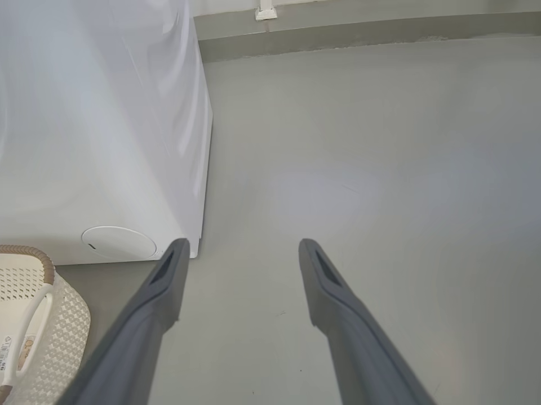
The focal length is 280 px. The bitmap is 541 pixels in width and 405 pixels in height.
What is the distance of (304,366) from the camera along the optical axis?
347 mm

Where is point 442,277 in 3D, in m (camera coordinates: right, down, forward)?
(0.240, 0.106, 0.419)

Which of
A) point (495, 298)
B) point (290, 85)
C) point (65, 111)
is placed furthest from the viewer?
point (290, 85)

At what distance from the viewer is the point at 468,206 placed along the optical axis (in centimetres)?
49.4

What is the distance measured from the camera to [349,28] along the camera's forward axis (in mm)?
824

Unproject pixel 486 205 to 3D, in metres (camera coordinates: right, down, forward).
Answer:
(0.354, 0.005, 0.495)

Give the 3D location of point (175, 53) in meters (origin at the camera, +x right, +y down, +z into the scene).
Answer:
(-0.126, -0.199, 0.350)

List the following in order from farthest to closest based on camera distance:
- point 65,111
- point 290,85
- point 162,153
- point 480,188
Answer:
point 290,85, point 480,188, point 162,153, point 65,111

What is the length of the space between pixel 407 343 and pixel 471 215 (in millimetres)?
248

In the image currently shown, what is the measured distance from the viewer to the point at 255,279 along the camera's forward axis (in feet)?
1.368

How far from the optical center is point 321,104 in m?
0.698

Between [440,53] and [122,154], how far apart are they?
3.055 ft

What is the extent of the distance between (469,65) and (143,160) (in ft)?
2.936

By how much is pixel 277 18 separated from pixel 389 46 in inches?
13.69

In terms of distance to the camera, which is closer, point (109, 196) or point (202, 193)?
point (109, 196)

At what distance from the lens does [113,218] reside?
321 mm

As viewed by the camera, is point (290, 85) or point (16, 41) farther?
point (290, 85)

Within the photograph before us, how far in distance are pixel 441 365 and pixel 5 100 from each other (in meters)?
0.523

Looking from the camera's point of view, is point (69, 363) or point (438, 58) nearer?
point (69, 363)

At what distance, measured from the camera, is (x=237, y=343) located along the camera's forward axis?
36.2 cm

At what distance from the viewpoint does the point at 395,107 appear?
67.7 cm

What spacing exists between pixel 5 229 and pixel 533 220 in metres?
0.784

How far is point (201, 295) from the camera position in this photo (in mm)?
402
